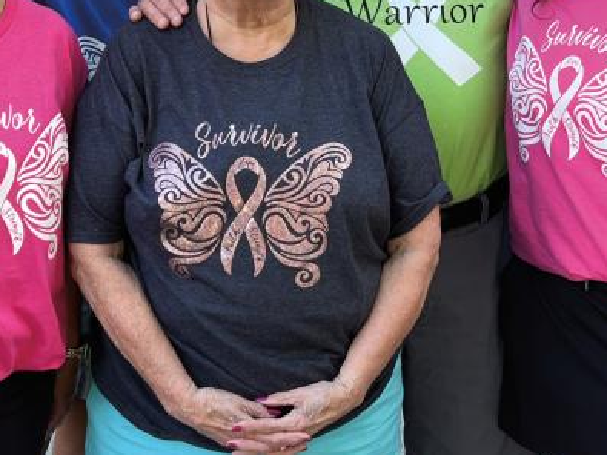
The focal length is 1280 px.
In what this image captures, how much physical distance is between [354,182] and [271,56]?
28 cm

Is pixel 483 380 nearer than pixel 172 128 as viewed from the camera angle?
No

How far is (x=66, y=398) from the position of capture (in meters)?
2.67

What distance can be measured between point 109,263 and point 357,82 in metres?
0.55

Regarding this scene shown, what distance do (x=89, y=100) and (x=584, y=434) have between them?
1175mm

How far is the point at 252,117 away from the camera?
2.21 metres

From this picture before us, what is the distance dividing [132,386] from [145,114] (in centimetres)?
51

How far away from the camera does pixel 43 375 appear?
2402mm

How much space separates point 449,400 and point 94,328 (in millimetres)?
819

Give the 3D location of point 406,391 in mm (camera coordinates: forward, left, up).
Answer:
(2878, -229, -366)

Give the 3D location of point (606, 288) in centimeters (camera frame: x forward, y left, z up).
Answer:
(249, -58, -12)

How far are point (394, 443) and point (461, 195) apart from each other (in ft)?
1.86

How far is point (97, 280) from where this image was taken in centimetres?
225

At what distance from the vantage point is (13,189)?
2.15 m

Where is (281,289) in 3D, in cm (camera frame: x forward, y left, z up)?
(222, 4, -11)

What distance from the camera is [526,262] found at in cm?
268

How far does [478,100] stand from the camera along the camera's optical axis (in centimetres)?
265

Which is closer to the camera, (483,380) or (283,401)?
(283,401)

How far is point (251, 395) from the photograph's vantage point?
226 cm

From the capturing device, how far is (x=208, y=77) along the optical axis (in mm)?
2249
